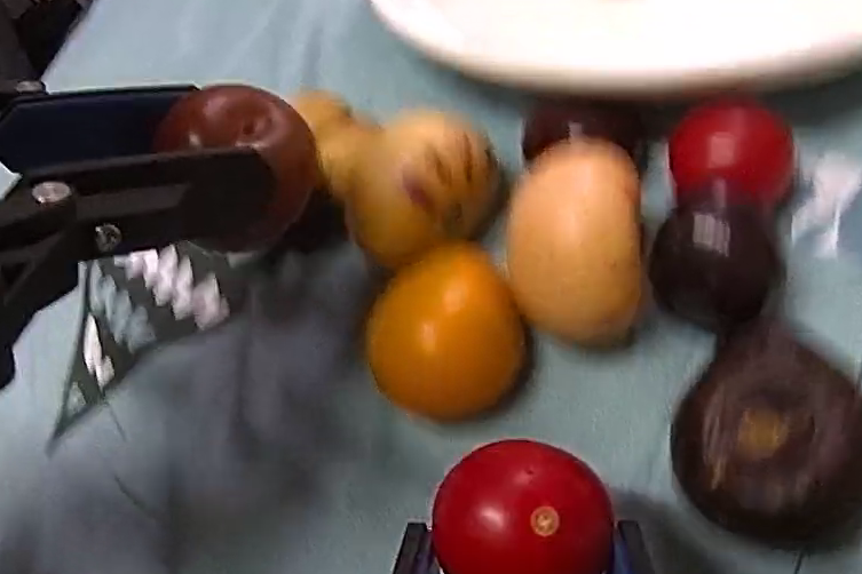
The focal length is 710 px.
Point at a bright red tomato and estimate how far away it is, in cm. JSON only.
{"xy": [522, 526], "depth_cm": 10.7}
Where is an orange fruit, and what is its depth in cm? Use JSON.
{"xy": [445, 329], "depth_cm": 15.7}
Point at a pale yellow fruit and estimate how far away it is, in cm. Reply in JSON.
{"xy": [577, 244], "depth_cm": 14.7}
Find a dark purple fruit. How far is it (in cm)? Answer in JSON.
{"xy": [777, 444], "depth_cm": 13.1}
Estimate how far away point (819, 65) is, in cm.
15.3
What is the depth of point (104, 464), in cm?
22.3
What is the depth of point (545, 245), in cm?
15.0
